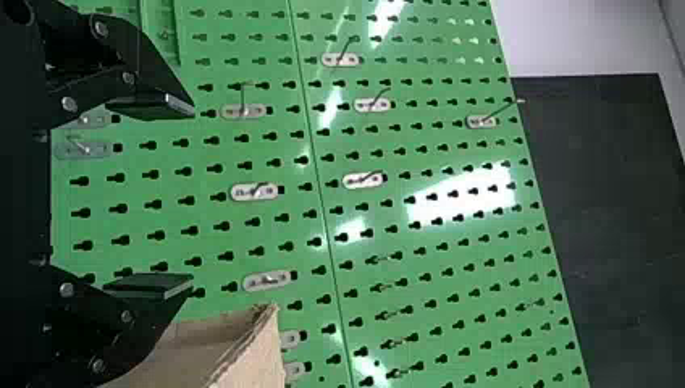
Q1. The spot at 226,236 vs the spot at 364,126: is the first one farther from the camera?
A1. no

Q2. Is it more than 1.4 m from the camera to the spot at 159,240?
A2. no

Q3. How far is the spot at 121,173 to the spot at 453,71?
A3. 0.709 m

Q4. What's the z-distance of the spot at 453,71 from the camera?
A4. 0.803 m

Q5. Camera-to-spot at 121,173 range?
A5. 0.579 m

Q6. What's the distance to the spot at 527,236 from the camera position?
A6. 0.771 m

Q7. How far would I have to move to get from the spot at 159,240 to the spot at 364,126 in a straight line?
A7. 0.435 m

